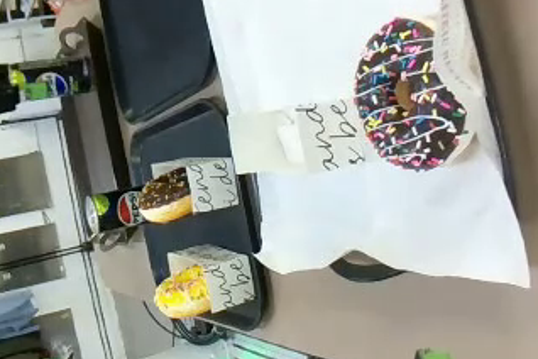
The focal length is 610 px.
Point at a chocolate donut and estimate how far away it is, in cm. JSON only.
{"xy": [417, 129], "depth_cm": 34.5}
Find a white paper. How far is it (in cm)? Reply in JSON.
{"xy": [229, 270], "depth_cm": 64.7}
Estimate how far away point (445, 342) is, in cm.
41.8
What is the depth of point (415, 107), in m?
0.342
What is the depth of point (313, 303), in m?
0.564
